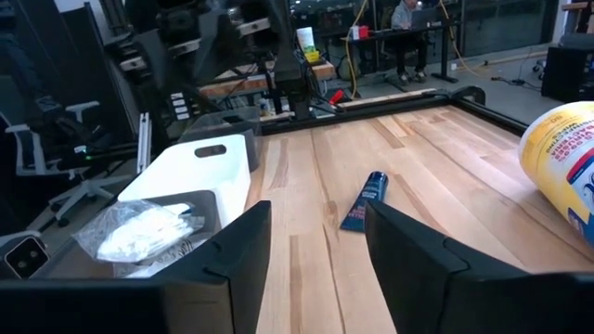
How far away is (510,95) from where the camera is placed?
3.324 m

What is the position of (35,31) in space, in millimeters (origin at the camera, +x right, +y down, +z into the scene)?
(-2573, -1350, 2965)

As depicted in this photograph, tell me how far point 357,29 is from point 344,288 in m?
3.751

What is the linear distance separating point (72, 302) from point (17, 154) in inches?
133.48

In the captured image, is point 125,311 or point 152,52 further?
point 152,52

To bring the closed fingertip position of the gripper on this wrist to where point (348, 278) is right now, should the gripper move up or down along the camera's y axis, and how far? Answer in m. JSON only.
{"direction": "down", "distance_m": 0.091}

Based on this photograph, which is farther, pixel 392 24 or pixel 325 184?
pixel 392 24

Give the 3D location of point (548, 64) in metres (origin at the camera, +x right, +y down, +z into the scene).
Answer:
(2.557, -1.051, 3.049)

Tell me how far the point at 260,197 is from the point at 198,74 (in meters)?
0.249

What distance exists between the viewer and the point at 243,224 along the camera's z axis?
0.277 feet

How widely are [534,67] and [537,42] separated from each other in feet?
2.511

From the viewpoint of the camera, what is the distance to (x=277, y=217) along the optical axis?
0.420m

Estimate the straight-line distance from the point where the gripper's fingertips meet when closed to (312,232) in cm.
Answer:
27.5

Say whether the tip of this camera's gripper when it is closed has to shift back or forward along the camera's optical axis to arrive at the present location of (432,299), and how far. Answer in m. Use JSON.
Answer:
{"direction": "back", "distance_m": 0.043}

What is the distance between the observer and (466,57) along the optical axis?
4346 mm

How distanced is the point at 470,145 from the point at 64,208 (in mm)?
3132

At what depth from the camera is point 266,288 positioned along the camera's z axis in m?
0.307

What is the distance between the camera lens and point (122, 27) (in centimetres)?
65.7

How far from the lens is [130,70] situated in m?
0.331

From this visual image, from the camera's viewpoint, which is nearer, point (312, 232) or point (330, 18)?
point (312, 232)

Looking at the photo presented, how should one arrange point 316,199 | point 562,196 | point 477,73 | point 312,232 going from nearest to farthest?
point 562,196 < point 312,232 < point 316,199 < point 477,73

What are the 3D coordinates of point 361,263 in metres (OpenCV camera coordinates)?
(0.068, 0.100, 0.315)

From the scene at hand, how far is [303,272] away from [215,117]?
0.496 metres

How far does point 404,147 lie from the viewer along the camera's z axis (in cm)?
55.6

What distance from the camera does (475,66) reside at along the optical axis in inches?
168.03

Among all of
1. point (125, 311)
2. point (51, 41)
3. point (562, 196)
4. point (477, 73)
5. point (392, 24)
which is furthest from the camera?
point (477, 73)

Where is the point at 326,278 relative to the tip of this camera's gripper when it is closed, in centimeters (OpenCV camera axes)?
(1.9, 9.4, 19.7)
